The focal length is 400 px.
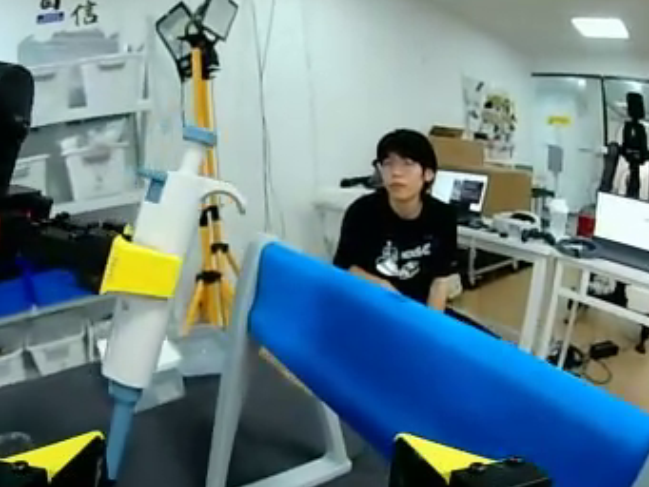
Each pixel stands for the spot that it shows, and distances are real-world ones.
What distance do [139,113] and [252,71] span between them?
88.6 centimetres

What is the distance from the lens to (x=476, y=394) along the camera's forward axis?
5.13 inches

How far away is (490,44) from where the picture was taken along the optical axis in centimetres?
419.3

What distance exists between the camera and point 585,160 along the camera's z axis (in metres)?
4.600

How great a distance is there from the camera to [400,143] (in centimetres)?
126.5

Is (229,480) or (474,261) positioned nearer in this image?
(229,480)

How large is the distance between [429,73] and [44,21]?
3184 millimetres

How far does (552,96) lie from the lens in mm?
4823

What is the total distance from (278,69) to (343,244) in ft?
5.415

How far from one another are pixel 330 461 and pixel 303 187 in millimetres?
2537

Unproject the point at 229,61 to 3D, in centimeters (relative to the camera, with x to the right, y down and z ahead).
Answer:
(-55.9, -118.7, 235.6)

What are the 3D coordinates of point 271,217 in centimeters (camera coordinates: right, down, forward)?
(-35.7, -17.6, 270.7)

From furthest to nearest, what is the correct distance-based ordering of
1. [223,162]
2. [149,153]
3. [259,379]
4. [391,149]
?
[223,162] → [149,153] → [391,149] → [259,379]

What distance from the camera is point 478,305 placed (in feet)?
9.228

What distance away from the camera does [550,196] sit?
392.1 centimetres

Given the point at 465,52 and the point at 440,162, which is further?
the point at 465,52

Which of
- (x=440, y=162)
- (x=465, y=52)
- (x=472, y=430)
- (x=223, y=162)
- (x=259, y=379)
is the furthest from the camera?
(x=465, y=52)

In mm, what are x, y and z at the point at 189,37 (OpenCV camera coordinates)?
(-533, -913, 1506)

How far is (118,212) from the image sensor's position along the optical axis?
82.45 inches

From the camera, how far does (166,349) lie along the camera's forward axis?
53.1 cm

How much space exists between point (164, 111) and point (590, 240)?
2292 millimetres

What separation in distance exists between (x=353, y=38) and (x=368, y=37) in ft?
0.604

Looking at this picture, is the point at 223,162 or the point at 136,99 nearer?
the point at 136,99
